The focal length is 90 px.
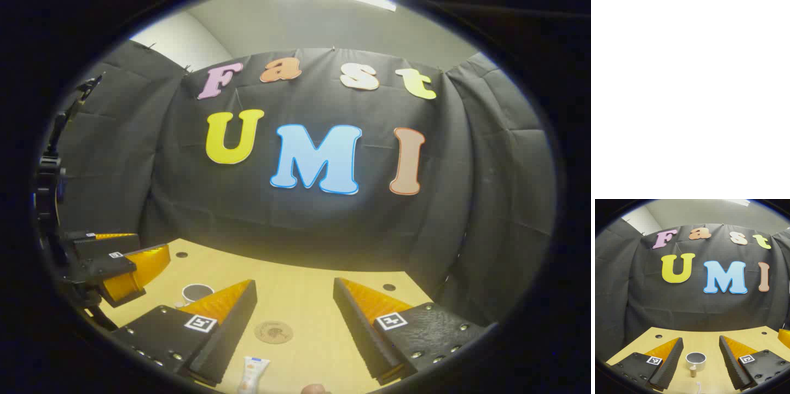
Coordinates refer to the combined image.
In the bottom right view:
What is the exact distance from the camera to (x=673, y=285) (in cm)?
67.9

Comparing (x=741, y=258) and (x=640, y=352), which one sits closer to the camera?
(x=640, y=352)

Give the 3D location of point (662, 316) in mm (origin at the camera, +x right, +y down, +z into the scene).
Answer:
(-261, 193, 708)

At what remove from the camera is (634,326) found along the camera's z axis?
751 mm

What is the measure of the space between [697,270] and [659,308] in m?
0.475

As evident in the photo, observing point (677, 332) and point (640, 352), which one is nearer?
point (640, 352)

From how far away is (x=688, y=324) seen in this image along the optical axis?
0.678 m

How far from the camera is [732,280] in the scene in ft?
1.988

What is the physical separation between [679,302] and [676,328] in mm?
260

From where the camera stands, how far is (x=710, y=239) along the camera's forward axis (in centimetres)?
59.3

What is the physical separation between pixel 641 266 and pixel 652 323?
0.639 m

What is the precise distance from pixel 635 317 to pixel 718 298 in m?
0.850

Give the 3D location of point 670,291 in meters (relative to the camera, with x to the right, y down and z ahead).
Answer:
(-0.175, -0.049, 0.685)

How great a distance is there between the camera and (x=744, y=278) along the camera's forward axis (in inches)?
23.16

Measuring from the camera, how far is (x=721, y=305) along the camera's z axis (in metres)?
0.640

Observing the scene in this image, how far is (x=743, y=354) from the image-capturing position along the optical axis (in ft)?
0.209
